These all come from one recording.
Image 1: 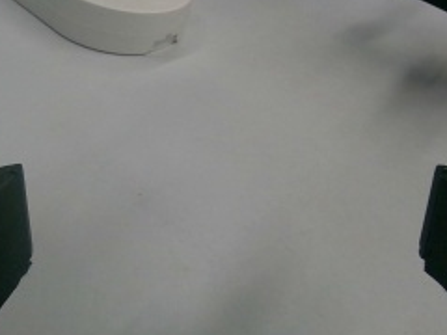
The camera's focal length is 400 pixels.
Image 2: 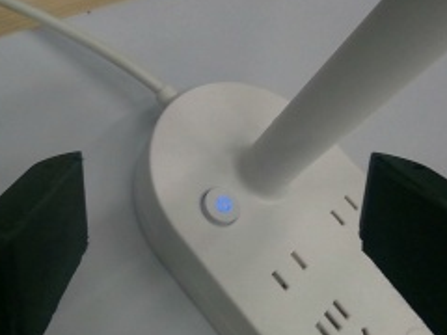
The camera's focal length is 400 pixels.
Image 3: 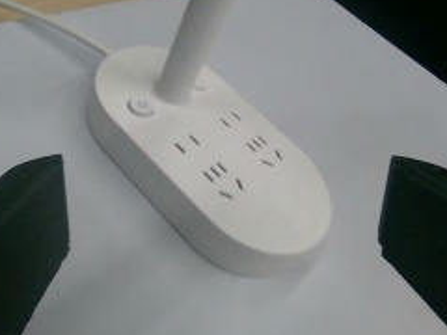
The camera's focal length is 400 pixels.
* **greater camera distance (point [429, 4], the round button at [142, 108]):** point [429, 4]
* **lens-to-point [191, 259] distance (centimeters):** 23.1
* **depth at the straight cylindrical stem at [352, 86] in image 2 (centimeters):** 12.2
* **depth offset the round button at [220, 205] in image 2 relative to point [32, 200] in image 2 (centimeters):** 8.9
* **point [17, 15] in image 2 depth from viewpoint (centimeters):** 22.6
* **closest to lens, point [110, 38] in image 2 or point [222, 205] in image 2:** point [222, 205] in image 2
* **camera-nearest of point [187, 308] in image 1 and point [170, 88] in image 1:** point [187, 308] in image 1
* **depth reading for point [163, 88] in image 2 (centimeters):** 19.7
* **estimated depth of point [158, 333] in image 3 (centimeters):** 19.9
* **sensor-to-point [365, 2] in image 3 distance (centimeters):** 71.8
